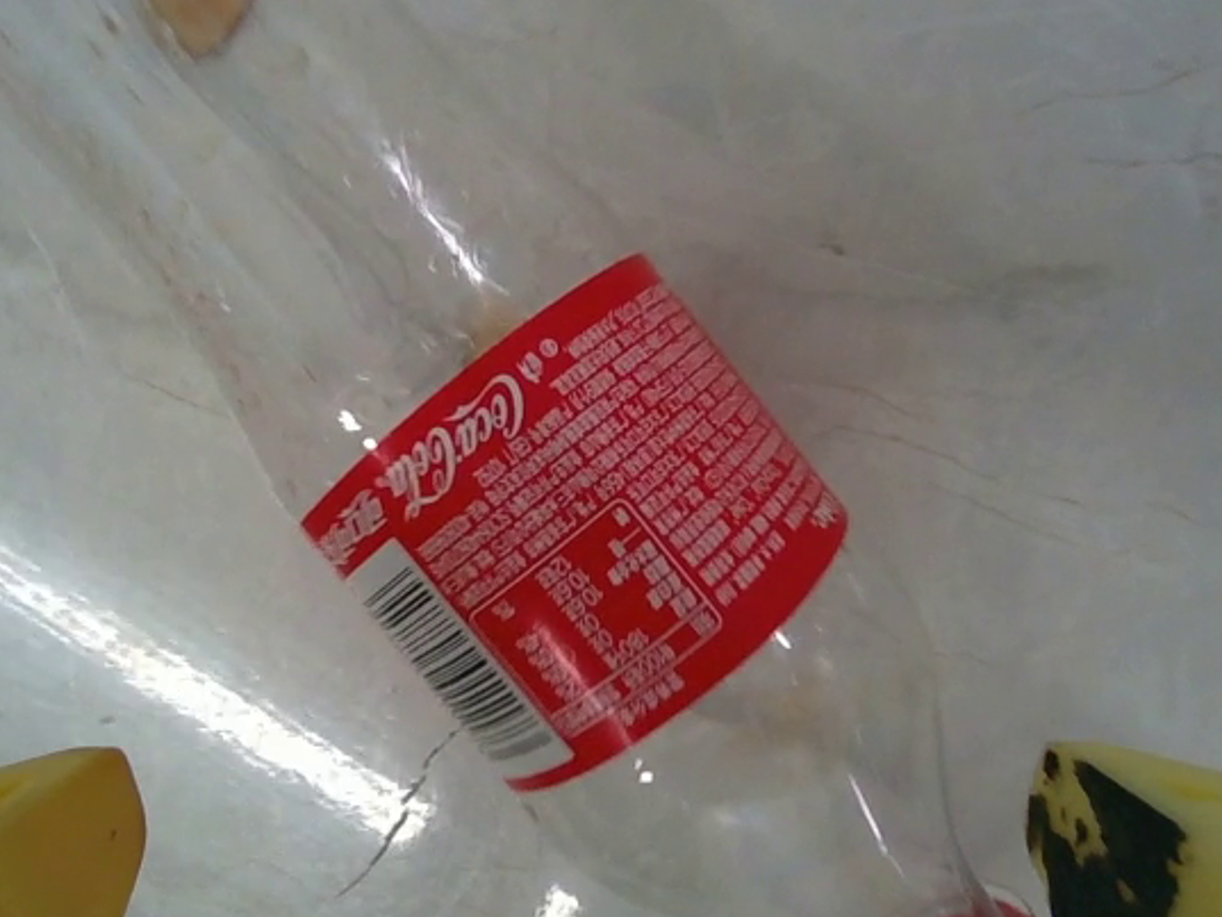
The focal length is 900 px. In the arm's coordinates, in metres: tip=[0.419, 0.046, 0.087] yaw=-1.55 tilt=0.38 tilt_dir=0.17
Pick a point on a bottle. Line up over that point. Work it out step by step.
Bottle: at (556, 494)
Spot straight below the gripper: (586, 753)
Gap right in the image ≈ -0.002 m
Gap up in the image ≈ 0.030 m
Image right, in the arm's axes = (cos(yaw), sin(yaw)) = (cos(-1.55), sin(-1.55)) = (0.021, -1.000)
Image up, in the arm's axes = (-sin(yaw), cos(yaw)) = (1.000, 0.021)
Move = gap right × image right + gap up × image up = -0.002 × (0.021, -1.000) + 0.030 × (1.000, 0.021) = (0.030, 0.003) m
Target = tip + move = (0.419, 0.046) + (0.030, 0.003) = (0.449, 0.049) m
Distance to move = √(0.030² + 0.003²) = 0.030 m
Already lined up (within 0.02 m)? 0.030 ≥ 0.02, so no
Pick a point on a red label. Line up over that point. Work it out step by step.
Red label: at (590, 524)
Spot straight below the gripper: (586, 753)
Gap right in the image ≈ 0.001 m
Gap up in the image ≈ 0.027 m
Image right, in the arm's axes = (cos(yaw), sin(yaw)) = (cos(-1.55), sin(-1.55)) = (0.021, -1.000)
Image up, in the arm's axes = (-sin(yaw), cos(yaw)) = (1.000, 0.021)
Move = gap right × image right + gap up × image up = 0.001 × (0.021, -1.000) + 0.027 × (1.000, 0.021) = (0.027, 0.000) m
Target = tip + move = (0.419, 0.046) + (0.027, 0.000) = (0.446, 0.046) m
Distance to move = √(0.027² + 0.000²) = 0.027 m
Already lined up (within 0.02 m)? 0.027 ≥ 0.02, so no
